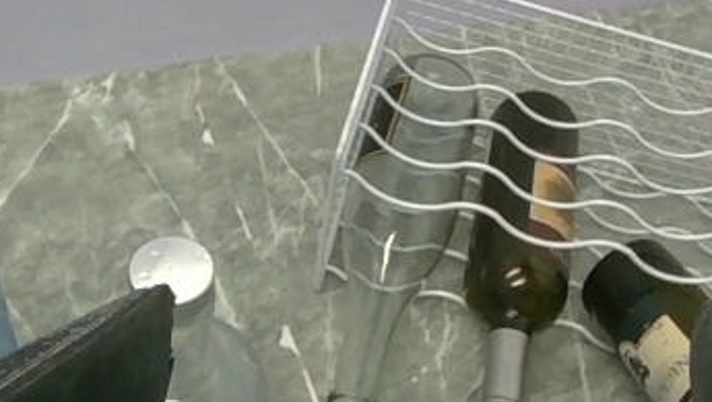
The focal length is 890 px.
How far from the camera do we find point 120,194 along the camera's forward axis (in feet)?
2.243

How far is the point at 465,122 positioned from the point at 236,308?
8.11 inches

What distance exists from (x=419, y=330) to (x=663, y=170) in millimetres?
299

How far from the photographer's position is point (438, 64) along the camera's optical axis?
27.31 inches

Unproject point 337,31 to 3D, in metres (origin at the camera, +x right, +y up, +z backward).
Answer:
(-0.014, 0.155, -0.826)

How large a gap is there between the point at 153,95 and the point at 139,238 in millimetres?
147

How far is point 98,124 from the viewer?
2.386 feet

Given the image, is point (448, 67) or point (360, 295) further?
point (448, 67)

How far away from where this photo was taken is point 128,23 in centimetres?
74.1

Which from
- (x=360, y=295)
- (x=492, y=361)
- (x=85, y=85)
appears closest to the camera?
(x=492, y=361)

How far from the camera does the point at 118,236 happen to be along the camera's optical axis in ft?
2.165

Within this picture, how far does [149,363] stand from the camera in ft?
0.471

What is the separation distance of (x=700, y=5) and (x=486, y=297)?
555mm

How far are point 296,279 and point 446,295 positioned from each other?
0.111 metres

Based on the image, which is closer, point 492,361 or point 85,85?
point 492,361

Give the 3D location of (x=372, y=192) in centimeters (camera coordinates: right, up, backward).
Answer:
(1.3, 0.5, -58.2)

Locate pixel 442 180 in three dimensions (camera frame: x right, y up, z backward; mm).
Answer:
(62, 14, -617)

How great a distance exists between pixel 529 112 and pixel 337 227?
0.574 feet

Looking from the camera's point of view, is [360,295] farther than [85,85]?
No

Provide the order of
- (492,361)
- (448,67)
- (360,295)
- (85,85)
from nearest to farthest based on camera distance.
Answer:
(492,361)
(360,295)
(448,67)
(85,85)

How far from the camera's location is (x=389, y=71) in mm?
699

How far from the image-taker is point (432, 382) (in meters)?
0.614

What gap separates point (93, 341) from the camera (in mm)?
124
